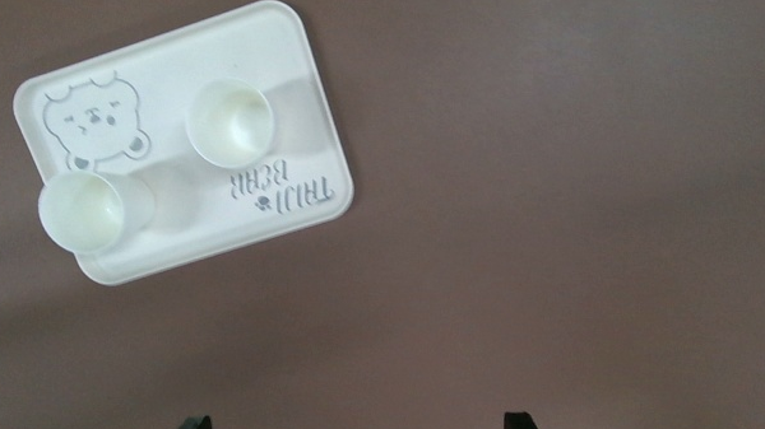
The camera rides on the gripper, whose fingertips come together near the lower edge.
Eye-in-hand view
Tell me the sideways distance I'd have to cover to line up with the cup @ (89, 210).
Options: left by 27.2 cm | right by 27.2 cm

left by 27.2 cm

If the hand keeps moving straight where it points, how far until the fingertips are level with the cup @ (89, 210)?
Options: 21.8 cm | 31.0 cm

31.0 cm

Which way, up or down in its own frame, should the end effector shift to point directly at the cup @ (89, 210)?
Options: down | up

up

